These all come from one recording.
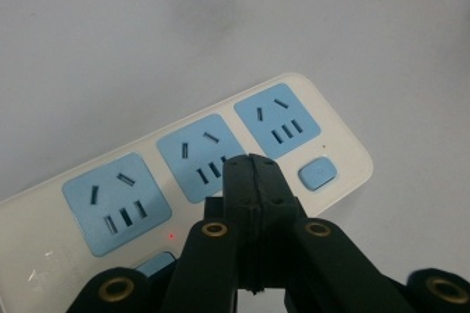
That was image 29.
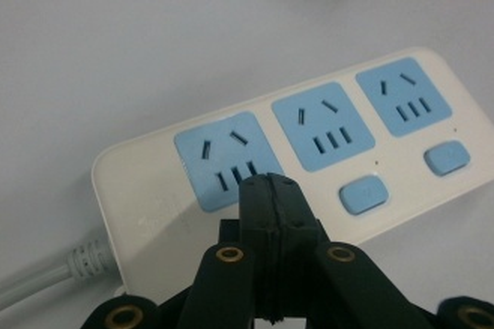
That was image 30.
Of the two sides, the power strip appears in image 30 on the right.
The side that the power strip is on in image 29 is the left.
